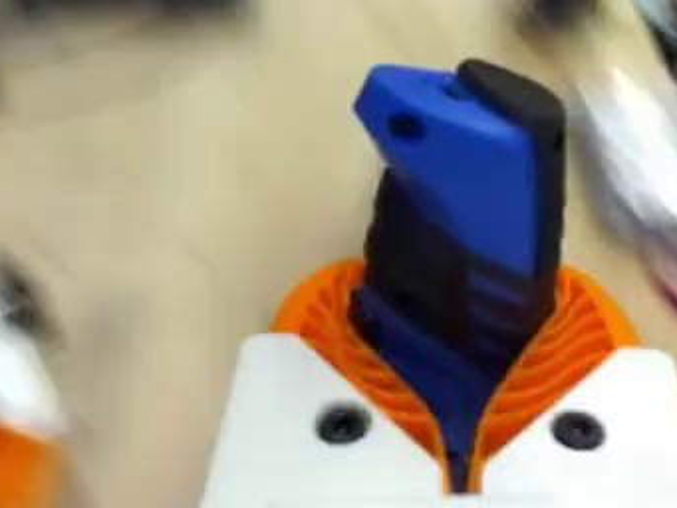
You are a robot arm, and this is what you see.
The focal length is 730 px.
<question>What depth does the camera see the blue screwdriver at [457, 251] at?</question>
<answer>Estimated at 15.6cm.</answer>
<question>For the log: distance between the blue screwdriver at [457, 251] and the point at [185, 385]?</question>
<answer>Best guess: 40.8cm.</answer>
<question>Please tell me whether the point at [340, 197] or the point at [548, 48] is farther from the camera.</question>
<answer>It's the point at [548, 48].</answer>
<question>Would you say the point at [624, 12] or the point at [185, 385] is farther from the camera?</question>
<answer>My answer is the point at [624, 12].</answer>
<question>Who's closer to the camera, the point at [324, 155] or the point at [487, 127]?</question>
<answer>Pretty sure it's the point at [487, 127].</answer>
<question>For the log: distance between the point at [487, 127] and the point at [340, 197]?</question>
<answer>My estimate is 49.7cm.</answer>
<question>Distance of the point at [503, 8] from the lens?</question>
<answer>Somewhere near 83.4cm.</answer>
<question>Using depth, how far is the point at [548, 48] from the point at [624, 12]?</question>
<answer>Somewhere around 14.7cm.</answer>
